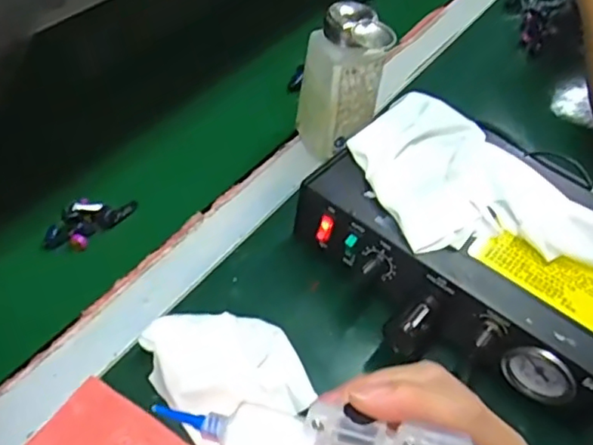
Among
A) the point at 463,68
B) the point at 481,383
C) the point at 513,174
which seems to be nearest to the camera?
the point at 481,383

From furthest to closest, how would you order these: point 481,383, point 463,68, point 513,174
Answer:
point 463,68 → point 513,174 → point 481,383

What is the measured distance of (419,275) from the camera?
397mm

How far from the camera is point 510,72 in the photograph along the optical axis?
669 mm

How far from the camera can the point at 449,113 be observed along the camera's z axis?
1.588 ft

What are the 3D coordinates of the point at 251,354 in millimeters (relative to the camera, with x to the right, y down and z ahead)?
(-28, 84, 378)

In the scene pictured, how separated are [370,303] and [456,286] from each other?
2.63 inches

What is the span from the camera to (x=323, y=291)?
17.13 inches

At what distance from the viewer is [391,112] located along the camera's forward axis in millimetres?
480

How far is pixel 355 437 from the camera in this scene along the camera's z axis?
19.7 cm

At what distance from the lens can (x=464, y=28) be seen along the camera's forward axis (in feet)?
2.292

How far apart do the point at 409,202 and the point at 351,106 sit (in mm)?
117

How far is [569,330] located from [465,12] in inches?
18.66

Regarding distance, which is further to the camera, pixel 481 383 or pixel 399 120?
pixel 399 120

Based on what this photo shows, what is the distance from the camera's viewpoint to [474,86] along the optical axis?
0.664 m

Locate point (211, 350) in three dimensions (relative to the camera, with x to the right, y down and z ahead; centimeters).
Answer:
(-5.3, 8.1, 37.4)

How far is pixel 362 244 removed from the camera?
41.6 centimetres

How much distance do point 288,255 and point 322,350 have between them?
0.262ft

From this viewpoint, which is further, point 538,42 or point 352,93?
point 538,42

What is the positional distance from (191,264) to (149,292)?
0.039 m

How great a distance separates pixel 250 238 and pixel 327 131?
0.118 metres

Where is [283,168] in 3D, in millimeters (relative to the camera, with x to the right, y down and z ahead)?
(-11, -46, 510)

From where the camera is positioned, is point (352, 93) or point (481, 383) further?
point (352, 93)
